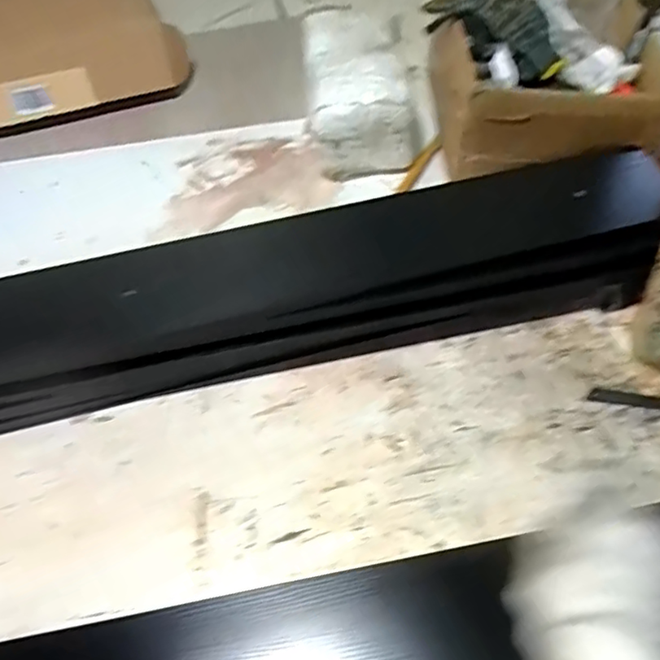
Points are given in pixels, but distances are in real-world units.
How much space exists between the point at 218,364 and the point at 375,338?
15.8 centimetres

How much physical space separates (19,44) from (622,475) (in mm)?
928

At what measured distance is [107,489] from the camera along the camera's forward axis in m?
0.52

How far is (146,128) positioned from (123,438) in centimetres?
61.9

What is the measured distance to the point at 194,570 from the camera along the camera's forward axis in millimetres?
456

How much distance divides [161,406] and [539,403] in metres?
0.36

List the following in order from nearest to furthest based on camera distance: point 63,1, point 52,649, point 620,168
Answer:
point 52,649 < point 620,168 < point 63,1

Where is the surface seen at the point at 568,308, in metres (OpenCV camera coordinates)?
(0.251, -0.020, 0.606)

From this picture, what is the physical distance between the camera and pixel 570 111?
2.163ft

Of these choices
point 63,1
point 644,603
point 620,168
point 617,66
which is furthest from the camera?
point 63,1

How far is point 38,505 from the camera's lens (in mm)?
517

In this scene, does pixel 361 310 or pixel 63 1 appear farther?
pixel 63 1

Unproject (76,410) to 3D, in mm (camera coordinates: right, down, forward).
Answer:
(-242, 81, 574)

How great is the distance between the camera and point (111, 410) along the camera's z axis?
58.1cm

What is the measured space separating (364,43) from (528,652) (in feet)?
2.42

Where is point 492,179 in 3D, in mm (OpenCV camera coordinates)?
(169, -150, 621)

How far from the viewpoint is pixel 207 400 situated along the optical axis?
22.65 inches

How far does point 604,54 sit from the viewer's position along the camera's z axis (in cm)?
76.5

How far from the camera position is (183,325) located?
0.52 metres

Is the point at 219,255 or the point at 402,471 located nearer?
the point at 402,471

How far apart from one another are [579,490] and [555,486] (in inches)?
0.78

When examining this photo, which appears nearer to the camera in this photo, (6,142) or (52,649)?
(52,649)

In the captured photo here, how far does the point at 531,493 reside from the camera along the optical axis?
46.8cm
